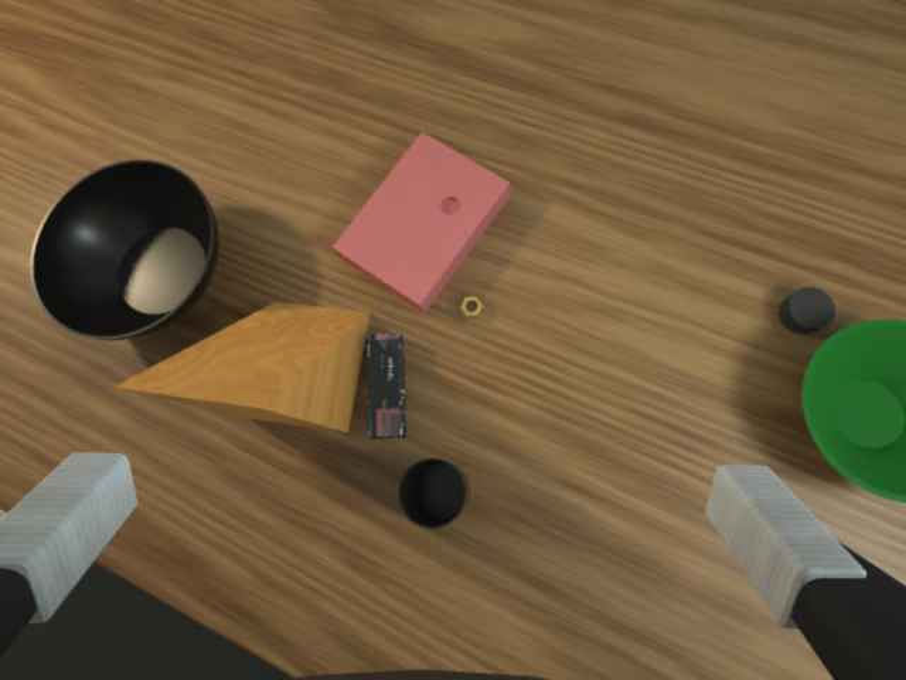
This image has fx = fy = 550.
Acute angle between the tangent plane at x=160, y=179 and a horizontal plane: 65 deg
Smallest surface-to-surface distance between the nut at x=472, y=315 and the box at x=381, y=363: 4.3 cm
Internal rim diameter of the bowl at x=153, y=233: 12.2 cm
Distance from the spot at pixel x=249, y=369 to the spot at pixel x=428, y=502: 13.9 cm
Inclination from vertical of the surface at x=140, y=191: 34 deg
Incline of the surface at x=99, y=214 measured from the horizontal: 56 deg
